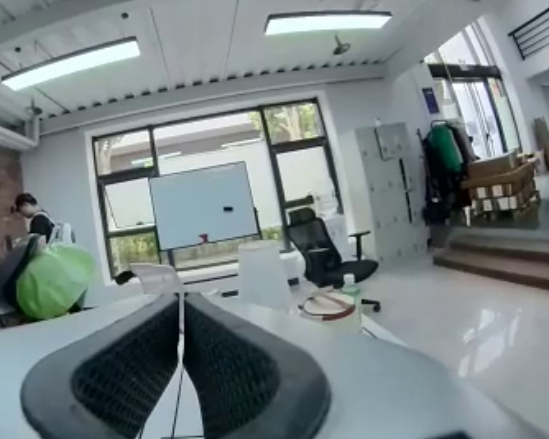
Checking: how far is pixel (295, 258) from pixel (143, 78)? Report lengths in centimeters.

They're about 298.1 cm apart.

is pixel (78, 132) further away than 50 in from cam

yes

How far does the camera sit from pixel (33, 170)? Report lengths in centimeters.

235.6 cm, roughly.

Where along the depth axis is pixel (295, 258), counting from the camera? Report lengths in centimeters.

Maybe 346.0 cm.

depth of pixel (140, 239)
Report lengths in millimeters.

The camera is 3220 mm from pixel (140, 239).

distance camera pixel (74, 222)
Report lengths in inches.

Maybe 104.2 in.

